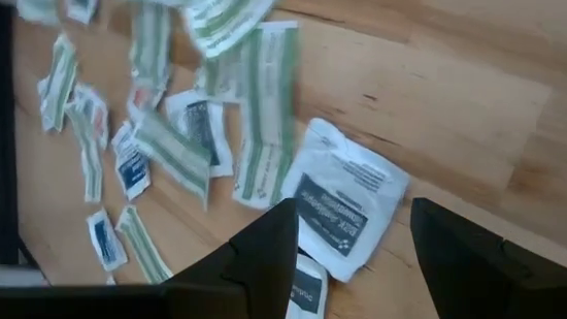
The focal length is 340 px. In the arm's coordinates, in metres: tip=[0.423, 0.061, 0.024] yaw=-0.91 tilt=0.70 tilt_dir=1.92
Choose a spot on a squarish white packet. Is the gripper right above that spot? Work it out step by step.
Squarish white packet: pixel (342, 210)
Where the gripper would land: (394, 194)
Offset right in the picture ~ -0.023 m
Offset up in the picture ~ -0.010 m
Picture right, in the arm's axes = (cos(yaw), sin(yaw)) = (cos(-0.91), sin(-0.91)) = (0.614, -0.790)
Picture up, in the arm's axes = (-sin(yaw), cos(yaw)) = (0.790, 0.614)
Move = offset right * picture right + offset up * picture up = -0.023 * (0.614, -0.790) + (-0.010) * (0.790, 0.614) = (-0.022, 0.012) m
Goal = tip + move = (0.423, 0.061) + (-0.022, 0.012) = (0.401, 0.073) m
Distance to move = sqrt((-0.022)**2 + 0.012**2) = 0.025 m
Lined up (within 0.02 m)? 0.025 >= 0.02, so no
